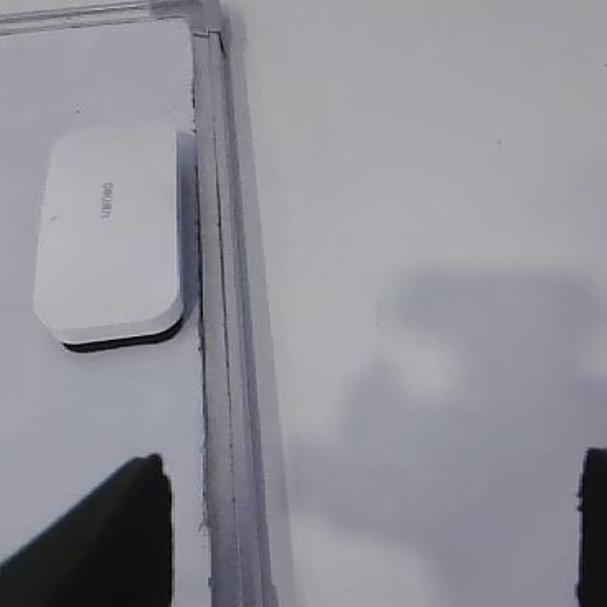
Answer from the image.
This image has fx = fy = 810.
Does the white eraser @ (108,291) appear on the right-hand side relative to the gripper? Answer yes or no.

no

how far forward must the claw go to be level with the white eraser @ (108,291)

0.236 metres.

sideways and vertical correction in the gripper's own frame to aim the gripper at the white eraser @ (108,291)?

Left by 0.112 metres; down by 0.056 metres.

